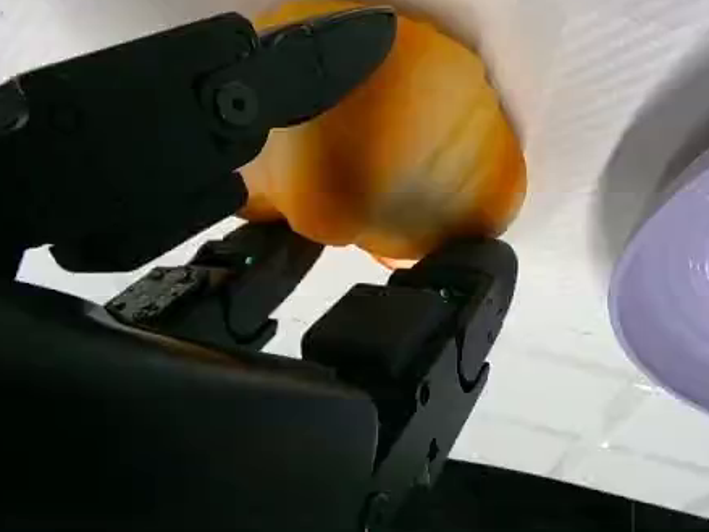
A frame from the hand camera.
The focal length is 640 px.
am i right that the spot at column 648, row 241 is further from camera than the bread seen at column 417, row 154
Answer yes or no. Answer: yes
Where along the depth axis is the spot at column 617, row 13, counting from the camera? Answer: 13.6 centimeters
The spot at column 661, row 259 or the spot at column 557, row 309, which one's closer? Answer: the spot at column 661, row 259
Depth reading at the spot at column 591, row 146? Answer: 17.1 centimeters
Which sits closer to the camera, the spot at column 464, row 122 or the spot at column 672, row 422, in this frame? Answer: the spot at column 464, row 122
